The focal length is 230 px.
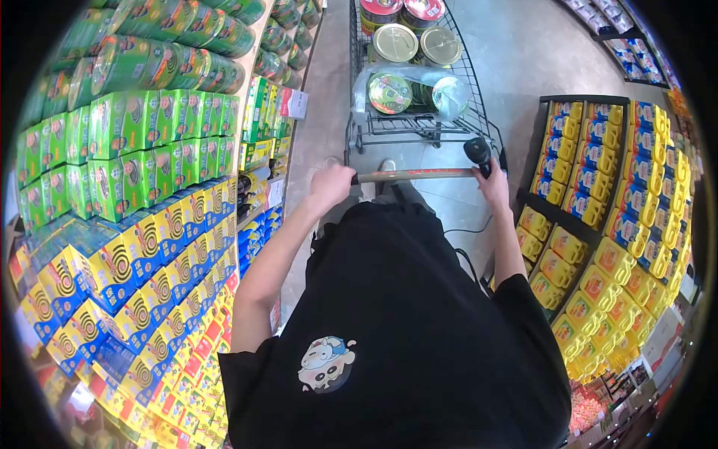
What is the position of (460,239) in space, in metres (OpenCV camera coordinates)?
(0.870, 0.055, 1.786)

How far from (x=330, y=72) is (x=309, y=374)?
5.057ft

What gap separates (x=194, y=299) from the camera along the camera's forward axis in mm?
597

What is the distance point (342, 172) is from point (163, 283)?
551 mm

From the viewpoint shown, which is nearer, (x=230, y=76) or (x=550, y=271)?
(x=230, y=76)

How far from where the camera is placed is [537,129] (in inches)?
47.33

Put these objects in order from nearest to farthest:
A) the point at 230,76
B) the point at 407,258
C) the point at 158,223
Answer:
the point at 407,258 → the point at 158,223 → the point at 230,76

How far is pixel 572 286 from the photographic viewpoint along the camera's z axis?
950mm

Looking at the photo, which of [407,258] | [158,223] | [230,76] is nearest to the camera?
[407,258]

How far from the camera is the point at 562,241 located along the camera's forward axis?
37.85 inches

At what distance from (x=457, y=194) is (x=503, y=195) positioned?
1115mm

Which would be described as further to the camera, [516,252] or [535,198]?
[535,198]

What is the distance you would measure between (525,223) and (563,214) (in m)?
0.320

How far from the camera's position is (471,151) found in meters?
0.518

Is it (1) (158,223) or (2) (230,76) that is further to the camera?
(2) (230,76)

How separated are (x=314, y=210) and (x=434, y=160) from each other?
127.5 cm

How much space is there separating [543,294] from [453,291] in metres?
1.309

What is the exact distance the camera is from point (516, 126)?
47.41 inches

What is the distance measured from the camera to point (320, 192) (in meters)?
0.434

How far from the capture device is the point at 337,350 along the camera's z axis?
0.752 ft

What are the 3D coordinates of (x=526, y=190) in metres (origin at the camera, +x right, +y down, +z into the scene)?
(1.266, -0.320, 1.347)

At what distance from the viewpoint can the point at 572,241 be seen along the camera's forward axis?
866 millimetres

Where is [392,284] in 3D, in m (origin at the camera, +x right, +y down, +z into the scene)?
(0.049, 0.067, 0.292)
